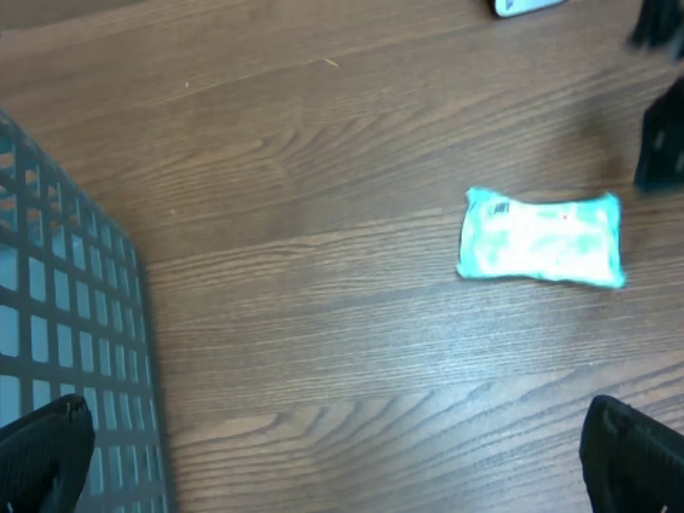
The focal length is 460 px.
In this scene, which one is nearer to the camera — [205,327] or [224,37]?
[205,327]

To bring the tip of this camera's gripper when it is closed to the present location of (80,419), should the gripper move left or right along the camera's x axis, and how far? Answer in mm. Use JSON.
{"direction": "left", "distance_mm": 46}

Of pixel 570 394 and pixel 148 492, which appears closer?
pixel 148 492

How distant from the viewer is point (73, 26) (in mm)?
599

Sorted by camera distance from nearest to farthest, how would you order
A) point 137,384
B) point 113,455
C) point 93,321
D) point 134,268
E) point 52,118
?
point 113,455 → point 93,321 → point 137,384 → point 134,268 → point 52,118

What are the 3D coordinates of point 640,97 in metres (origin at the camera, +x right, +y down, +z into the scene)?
(0.293, -0.156, 0.458)

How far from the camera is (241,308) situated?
439mm

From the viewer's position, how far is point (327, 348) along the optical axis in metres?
0.417

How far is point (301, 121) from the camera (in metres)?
0.501

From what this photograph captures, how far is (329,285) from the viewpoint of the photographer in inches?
17.14

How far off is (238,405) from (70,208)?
0.701 ft

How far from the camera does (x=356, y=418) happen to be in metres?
0.394

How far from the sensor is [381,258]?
43.8 cm

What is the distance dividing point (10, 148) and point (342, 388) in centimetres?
29.9

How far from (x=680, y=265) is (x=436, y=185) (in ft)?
0.720

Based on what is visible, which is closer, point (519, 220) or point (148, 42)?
point (519, 220)

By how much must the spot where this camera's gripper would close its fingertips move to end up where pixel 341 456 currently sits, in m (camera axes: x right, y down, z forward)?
(0.003, 0.133, 0.290)

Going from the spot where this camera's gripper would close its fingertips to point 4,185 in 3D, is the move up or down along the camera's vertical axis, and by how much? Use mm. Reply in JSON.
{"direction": "up", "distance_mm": 74}

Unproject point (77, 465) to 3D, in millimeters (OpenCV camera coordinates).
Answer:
(-50, 39, 85)

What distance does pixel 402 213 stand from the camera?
0.450 m

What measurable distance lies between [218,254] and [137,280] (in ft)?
0.266

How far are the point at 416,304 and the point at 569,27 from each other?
1.131 feet

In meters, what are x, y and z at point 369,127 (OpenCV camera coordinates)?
(0.029, -0.135, 0.487)

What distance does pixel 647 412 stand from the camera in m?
0.368

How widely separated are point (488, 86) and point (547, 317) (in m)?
0.246

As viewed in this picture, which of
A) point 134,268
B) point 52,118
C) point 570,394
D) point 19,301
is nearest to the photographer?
point 19,301

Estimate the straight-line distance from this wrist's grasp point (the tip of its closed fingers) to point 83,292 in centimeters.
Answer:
27.3
